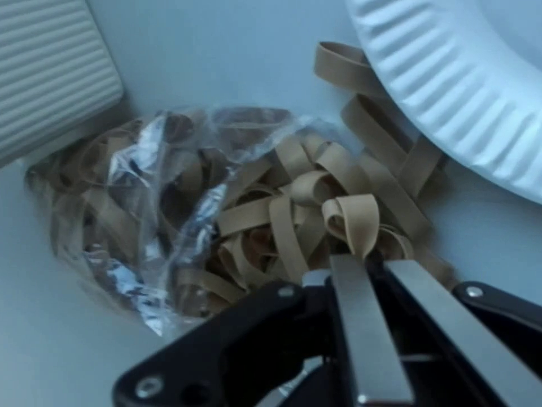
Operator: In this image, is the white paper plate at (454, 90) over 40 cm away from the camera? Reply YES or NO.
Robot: NO
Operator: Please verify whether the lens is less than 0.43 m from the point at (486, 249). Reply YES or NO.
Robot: YES
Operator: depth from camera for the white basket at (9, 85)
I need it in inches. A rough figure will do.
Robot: About 10 in
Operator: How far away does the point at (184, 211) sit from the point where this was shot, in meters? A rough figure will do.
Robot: About 0.26 m
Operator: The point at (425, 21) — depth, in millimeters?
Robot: About 169 mm
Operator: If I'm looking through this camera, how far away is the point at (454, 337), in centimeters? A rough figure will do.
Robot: About 9 cm
